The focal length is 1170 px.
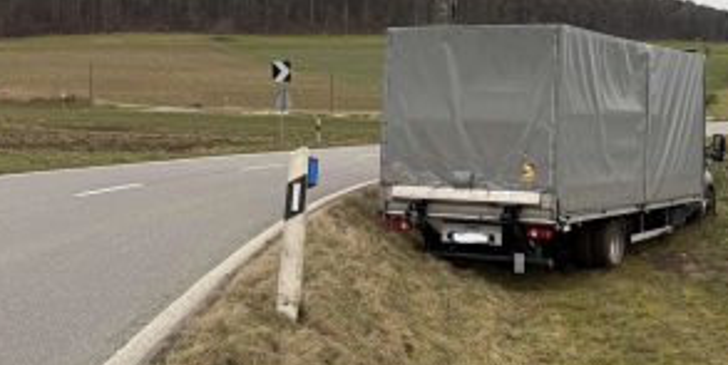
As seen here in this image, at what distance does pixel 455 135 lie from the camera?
43.2 feet

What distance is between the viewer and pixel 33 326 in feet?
25.3

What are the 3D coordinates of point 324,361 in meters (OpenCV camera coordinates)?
(-0.22, 1.05, 7.13)

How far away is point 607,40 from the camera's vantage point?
1385 cm

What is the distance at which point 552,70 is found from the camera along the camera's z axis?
498 inches

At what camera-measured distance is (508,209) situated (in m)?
12.7

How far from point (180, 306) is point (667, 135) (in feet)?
31.1

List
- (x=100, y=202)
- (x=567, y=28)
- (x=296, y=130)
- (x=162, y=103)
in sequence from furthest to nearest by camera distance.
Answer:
1. (x=162, y=103)
2. (x=296, y=130)
3. (x=100, y=202)
4. (x=567, y=28)

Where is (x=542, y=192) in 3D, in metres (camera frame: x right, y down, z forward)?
(1.91, 0.11, 12.49)

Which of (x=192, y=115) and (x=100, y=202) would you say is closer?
(x=100, y=202)

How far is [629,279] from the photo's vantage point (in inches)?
531

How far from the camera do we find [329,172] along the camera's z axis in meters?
22.6

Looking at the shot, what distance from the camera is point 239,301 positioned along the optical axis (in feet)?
26.4

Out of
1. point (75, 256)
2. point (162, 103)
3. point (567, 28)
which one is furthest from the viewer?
point (162, 103)

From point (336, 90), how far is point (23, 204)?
65.3 meters

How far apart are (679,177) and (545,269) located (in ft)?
12.0

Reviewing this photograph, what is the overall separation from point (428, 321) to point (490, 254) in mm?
3280

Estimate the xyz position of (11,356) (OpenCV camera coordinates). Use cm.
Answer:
(-193, 95, 693)

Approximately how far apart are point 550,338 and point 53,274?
4.30 m

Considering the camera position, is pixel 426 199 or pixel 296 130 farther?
pixel 296 130

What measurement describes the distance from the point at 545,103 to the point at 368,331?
4913mm

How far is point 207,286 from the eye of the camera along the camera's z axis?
9.06 metres

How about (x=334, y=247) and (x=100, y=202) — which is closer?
(x=334, y=247)
